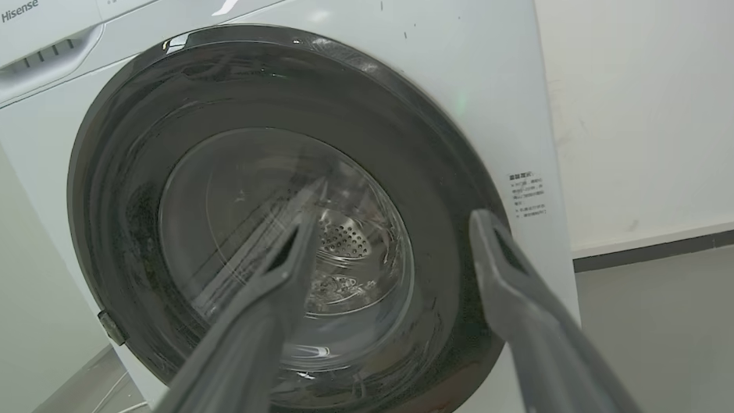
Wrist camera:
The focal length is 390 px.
The actual distance between pixel column 390, row 196 and pixel column 65, row 384 is close to 1.512 m.
The actual distance between pixel column 107, row 387 and pixel column 212, row 106 is close to 1.288 m.
The actual distance between pixel column 623, row 130 and pixel column 658, row 165 is close to 0.125 m.
From where the picture was taken, pixel column 212, row 106 is about 0.376 m away.
The depth at pixel column 107, row 387 is 1.246 m.
